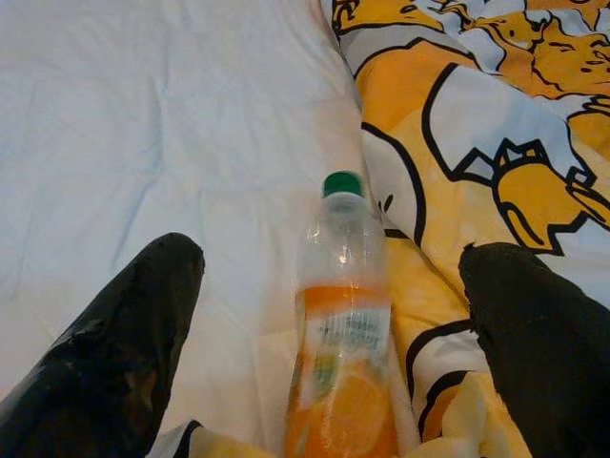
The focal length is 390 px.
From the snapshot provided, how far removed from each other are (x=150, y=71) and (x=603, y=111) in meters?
0.432

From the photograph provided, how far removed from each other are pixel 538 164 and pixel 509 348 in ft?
0.771

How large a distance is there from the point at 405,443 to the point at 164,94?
12.69 inches

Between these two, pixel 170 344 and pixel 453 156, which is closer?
pixel 170 344

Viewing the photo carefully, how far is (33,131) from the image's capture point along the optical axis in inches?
11.70

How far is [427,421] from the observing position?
185 millimetres

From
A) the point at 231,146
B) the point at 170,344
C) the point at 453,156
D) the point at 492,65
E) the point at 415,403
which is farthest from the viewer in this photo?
the point at 492,65

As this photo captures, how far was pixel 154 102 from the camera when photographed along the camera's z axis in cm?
33.4

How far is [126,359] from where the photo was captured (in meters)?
0.061

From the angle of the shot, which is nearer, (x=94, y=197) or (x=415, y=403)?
(x=415, y=403)

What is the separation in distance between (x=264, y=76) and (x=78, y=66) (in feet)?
0.556

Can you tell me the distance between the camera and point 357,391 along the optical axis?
0.560 ft

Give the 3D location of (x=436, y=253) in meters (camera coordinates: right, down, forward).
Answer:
(0.073, 0.016, 0.214)

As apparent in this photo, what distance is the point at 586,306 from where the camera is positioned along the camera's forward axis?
70mm

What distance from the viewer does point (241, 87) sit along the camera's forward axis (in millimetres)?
362

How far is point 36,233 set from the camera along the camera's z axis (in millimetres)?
247

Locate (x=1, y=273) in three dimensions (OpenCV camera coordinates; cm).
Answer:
(-18.1, 2.9, 22.9)

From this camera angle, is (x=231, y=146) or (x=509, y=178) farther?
(x=231, y=146)

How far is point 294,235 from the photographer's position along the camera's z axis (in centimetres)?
26.8

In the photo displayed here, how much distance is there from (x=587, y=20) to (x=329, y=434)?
25.60 inches

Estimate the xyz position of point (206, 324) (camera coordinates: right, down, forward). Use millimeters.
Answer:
(-57, 58, 224)

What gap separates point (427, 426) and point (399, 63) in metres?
0.252

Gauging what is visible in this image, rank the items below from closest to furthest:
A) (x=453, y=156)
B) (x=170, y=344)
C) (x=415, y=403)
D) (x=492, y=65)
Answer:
(x=170, y=344) → (x=415, y=403) → (x=453, y=156) → (x=492, y=65)
